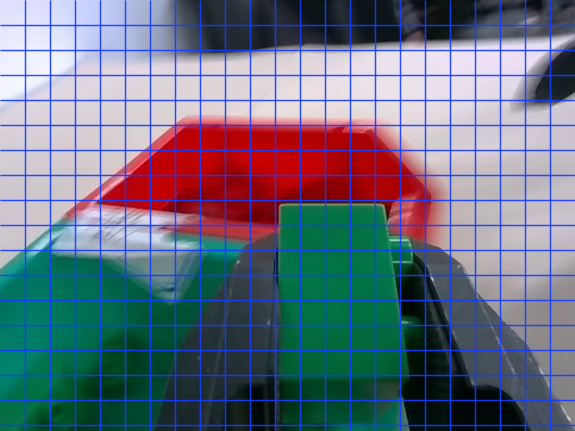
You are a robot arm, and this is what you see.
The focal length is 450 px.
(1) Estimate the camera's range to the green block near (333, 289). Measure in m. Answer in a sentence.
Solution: In this image, the depth of the green block near (333, 289) is roughly 0.073 meters.
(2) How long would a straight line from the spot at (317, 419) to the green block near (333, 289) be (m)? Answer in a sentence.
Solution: Measured point to point, the spot at (317, 419) and the green block near (333, 289) are 0.025 meters apart.
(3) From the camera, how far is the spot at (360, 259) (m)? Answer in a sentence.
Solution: The picture puts the spot at (360, 259) at a depth of 0.076 meters.
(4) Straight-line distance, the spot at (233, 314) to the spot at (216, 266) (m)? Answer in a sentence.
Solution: Measured point to point, the spot at (233, 314) and the spot at (216, 266) are 0.134 meters apart.
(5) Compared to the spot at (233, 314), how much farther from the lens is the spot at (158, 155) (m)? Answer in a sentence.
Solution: The depth of the spot at (158, 155) minus the depth of the spot at (233, 314) comes out to 0.218 meters.
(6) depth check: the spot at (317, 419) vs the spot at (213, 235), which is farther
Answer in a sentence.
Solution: Of the spot at (317, 419) and the spot at (213, 235), the camera is farther from the spot at (213, 235).
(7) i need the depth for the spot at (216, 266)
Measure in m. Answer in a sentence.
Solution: The camera is separated from the spot at (216, 266) by 0.197 meters.
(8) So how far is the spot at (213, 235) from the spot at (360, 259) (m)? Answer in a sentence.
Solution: The distance from the spot at (213, 235) to the spot at (360, 259) is 0.135 meters.
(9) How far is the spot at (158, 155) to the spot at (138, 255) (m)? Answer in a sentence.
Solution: Between the spot at (158, 155) and the spot at (138, 255), the distance is 0.092 meters.
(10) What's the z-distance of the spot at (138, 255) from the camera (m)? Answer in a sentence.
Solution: The spot at (138, 255) is at a depth of 0.211 meters.
